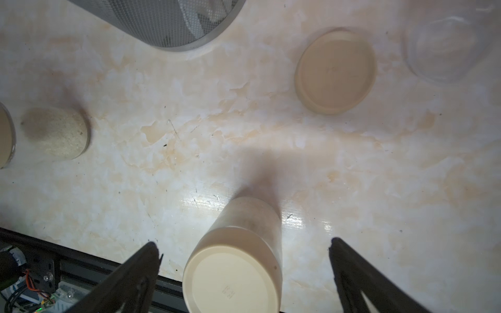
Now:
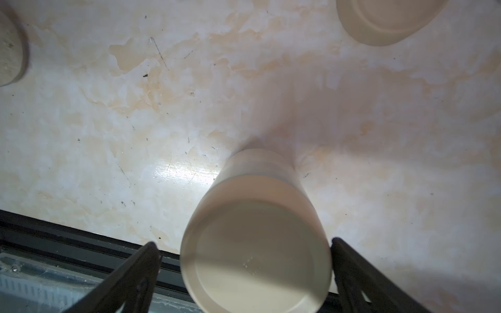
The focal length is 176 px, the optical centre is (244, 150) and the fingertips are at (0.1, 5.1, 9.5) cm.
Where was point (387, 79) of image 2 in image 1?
[343, 138]
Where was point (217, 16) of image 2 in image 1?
[212, 102]
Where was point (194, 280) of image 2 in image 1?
[192, 303]
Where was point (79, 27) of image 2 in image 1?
[123, 116]
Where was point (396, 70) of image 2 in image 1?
[348, 131]
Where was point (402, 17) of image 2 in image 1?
[341, 98]
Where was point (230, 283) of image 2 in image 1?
[214, 303]
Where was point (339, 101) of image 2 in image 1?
[308, 156]
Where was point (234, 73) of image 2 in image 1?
[226, 140]
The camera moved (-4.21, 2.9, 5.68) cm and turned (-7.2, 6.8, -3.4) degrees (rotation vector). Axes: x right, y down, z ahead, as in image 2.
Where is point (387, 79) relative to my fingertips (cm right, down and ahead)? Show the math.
Same point in image 1: (343, 138)
Lens distortion: small
Corrected for the turn = (343, 138) rotated by (7.2, -6.8, 3.4) degrees = (319, 122)
Parallax in x = 319 - 387 = -68 px
Pixels from centre = 319 - 244 = 75 px
Depth = (focal length × move right - pixels from centre × move ahead) / parallax = (176 × (-4.21) - 75 × 5.68) / (-68) = (-740.96 - 426) / (-68) = -1166.96 / (-68) = 17.2 cm
Right of the camera ≈ 14.1 cm
Down from the camera ≈ -6.5 cm
Offset = (right, down, depth) - fingertips = (14.1, -6.5, 17.2) - (0.1, 5.1, 9.5) = (14.0, -11.6, 7.7) cm
If I closed now, would that point be between the fingertips? no
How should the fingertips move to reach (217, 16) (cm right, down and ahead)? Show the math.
Same point in image 1: (212, 102)
Lens distortion: small
Corrected for the turn = (212, 102) rotated by (7.2, -6.8, 3.4) degrees = (192, 73)
Parallax in y = 73 - 16 = 57 px
Pixels from centre = 73 - 150 = -77 px
Depth = (focal length × move down - pixels from centre × move ahead) / parallax = (176 × 2.9 - (-77) × 5.68) / 57 = (510.4 - (-437.36)) / 57 = 947.76 / 57 = 16.6 cm
Right of the camera ≈ -2.5 cm
Down from the camera ≈ -11.9 cm
Offset = (right, down, depth) - fingertips = (-2.5, -11.9, 16.6) - (0.1, 5.1, 9.5) = (-2.6, -17.0, 7.1) cm
If I closed now, would that point be between the fingertips? no
